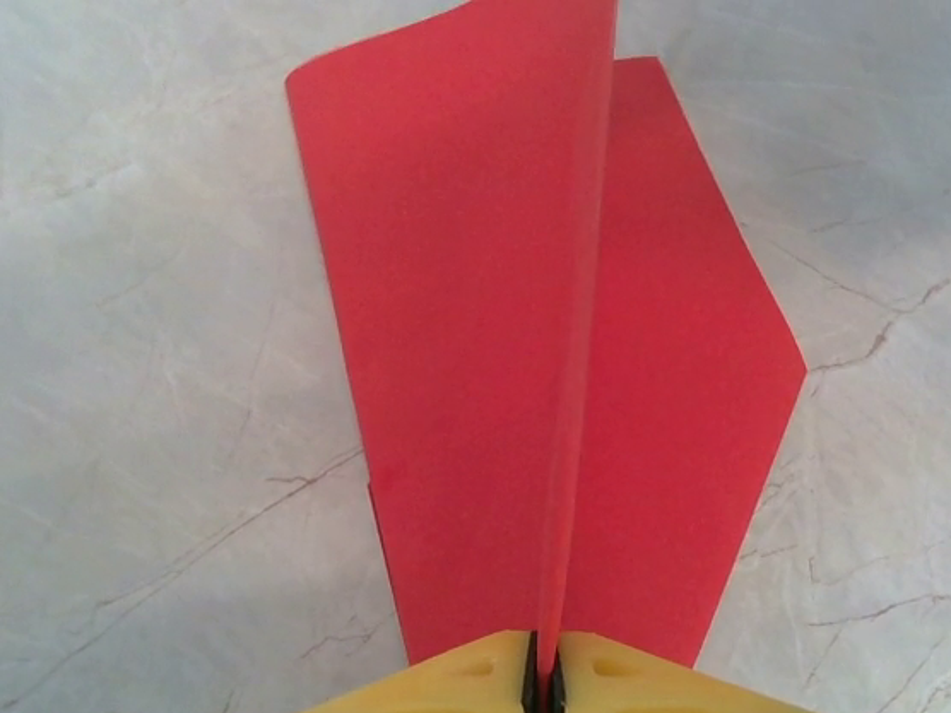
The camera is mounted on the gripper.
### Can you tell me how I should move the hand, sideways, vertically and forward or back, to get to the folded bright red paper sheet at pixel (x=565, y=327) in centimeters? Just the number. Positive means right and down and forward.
(0.5, -2.7, 6.5)

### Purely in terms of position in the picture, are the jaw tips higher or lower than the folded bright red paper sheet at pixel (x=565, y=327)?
lower

